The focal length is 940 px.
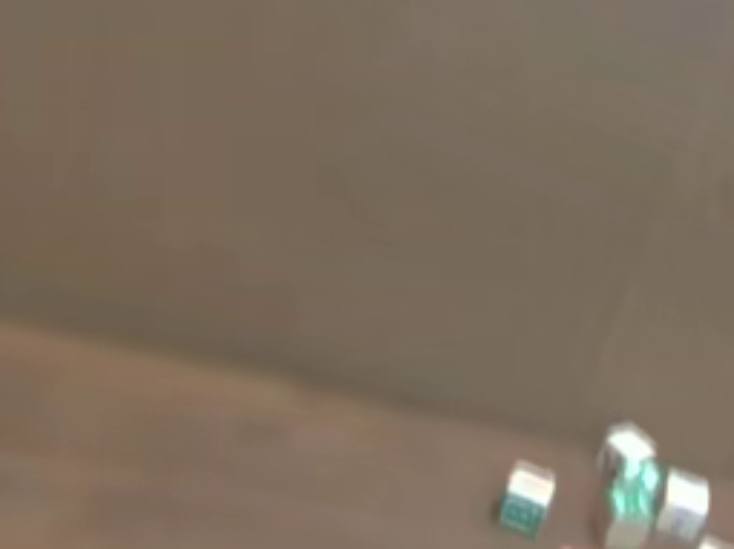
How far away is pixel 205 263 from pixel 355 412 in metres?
0.162

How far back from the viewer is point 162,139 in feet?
2.256

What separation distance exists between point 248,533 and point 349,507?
0.242 ft

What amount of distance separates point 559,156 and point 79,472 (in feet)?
1.263

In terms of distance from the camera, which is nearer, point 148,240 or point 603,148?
point 603,148

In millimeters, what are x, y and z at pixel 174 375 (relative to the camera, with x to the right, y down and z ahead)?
(-146, 78, 717)

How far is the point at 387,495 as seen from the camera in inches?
24.96

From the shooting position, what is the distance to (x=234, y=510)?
1.932 ft

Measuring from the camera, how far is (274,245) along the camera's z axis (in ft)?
2.340

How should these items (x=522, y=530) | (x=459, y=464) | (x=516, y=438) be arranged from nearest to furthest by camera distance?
1. (x=522, y=530)
2. (x=459, y=464)
3. (x=516, y=438)

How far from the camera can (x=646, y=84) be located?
628 mm

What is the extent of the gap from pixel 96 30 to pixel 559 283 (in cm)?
37.0

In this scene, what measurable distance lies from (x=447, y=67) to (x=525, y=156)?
82 millimetres

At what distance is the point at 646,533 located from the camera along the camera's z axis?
0.630 meters

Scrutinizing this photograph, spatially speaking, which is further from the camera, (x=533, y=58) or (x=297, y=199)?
(x=297, y=199)

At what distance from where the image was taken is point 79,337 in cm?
73.8

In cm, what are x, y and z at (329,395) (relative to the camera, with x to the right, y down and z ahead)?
(-2.9, 9.6, 73.5)

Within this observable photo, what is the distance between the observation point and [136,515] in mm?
569

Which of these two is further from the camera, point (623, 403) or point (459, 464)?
point (623, 403)

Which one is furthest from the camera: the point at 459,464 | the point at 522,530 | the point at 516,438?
the point at 516,438

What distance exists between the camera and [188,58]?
2.167 ft

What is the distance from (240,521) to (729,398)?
399mm

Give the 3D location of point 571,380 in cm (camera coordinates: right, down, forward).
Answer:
(16.3, 8.5, 73.4)
